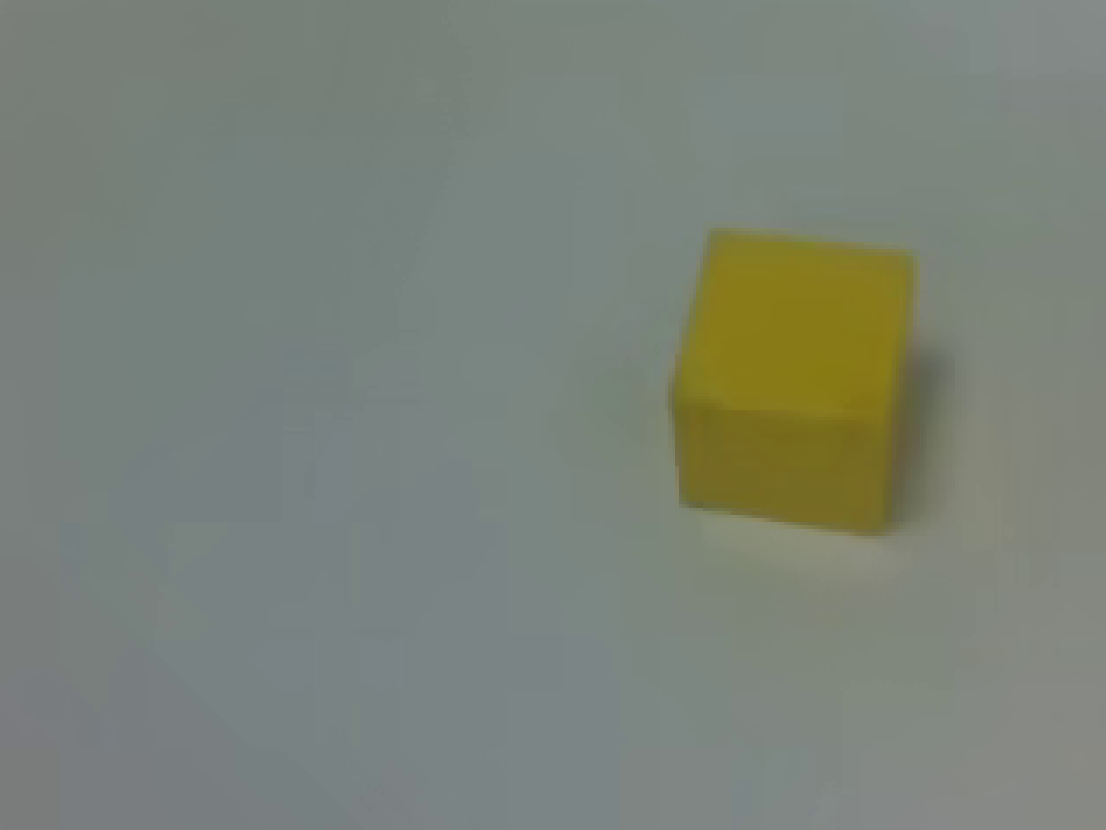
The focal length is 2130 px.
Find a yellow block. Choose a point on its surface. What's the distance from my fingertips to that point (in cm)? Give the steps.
Where the fingertips would meet: pixel (558, 775), depth ≈ 12.0 cm
Yellow block: pixel (799, 330), depth ≈ 39.2 cm
Ahead = object depth − fingertip depth = 39.2 − 12.0 = 27.2 cm
Right of the fingertips ≈ 5.0 cm
Down from the fingertips ≈ -1.4 cm
Total distance = √(ahead² + right² + down²) = √(27.2² + 5.0² + (-1.4)²) = 27.7 cm
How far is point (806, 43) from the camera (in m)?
0.49
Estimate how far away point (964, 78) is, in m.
0.47
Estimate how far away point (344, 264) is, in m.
0.46
